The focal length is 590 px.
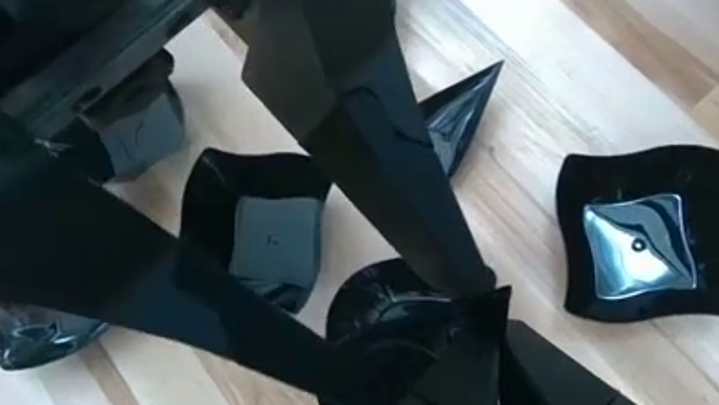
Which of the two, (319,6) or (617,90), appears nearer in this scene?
(319,6)

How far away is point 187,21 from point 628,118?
287mm

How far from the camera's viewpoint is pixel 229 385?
0.352 m

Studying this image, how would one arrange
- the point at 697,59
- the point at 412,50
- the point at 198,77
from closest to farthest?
the point at 697,59 < the point at 412,50 < the point at 198,77

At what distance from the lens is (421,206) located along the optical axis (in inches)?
4.33

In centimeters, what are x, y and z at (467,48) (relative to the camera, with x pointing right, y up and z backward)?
(6.8, 9.5, -36.9)

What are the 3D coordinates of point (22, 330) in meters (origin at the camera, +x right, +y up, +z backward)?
(-0.196, -0.077, -0.372)

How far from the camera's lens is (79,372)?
381 mm

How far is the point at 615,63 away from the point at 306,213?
20.3cm

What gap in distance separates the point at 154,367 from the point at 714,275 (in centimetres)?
31.9

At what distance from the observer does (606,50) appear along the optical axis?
0.343m

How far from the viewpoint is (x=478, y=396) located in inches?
2.79

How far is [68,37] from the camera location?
99 millimetres

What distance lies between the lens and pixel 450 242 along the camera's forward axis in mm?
112

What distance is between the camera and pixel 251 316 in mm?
104

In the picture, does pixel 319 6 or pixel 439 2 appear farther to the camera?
pixel 439 2

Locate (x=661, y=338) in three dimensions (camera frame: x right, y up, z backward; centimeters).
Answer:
(16.1, -7.2, -29.2)

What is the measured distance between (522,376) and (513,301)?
251 millimetres

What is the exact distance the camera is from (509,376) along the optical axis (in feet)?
0.270

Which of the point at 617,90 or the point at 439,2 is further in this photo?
the point at 439,2

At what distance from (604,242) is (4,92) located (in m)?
0.271

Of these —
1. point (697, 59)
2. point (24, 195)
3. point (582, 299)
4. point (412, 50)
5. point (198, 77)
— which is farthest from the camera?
point (198, 77)

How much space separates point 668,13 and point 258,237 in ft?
0.914
